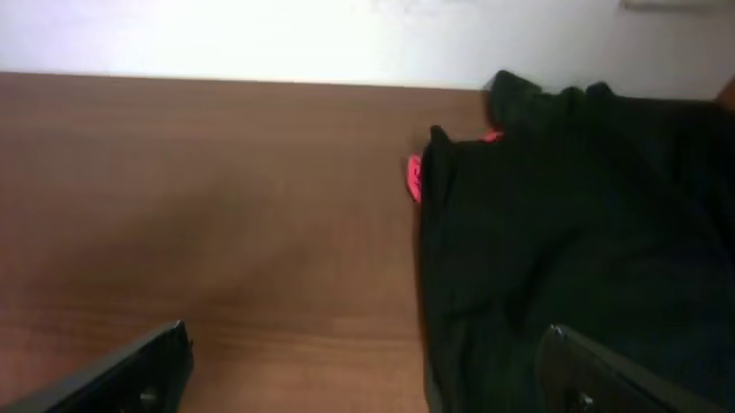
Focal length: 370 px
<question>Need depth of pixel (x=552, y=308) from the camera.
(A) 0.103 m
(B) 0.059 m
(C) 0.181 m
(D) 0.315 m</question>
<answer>(D) 0.315 m</answer>
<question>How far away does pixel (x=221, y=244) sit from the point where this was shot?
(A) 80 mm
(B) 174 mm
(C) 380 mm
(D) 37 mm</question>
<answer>(C) 380 mm</answer>
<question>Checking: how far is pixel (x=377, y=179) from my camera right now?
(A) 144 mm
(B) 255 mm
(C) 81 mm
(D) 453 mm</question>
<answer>(D) 453 mm</answer>
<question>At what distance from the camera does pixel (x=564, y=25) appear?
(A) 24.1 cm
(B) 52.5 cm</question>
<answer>(B) 52.5 cm</answer>
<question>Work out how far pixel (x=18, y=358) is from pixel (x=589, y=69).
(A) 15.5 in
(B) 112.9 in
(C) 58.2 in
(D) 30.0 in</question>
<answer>(D) 30.0 in</answer>
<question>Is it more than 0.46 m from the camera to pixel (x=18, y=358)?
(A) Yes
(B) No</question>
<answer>(B) No</answer>
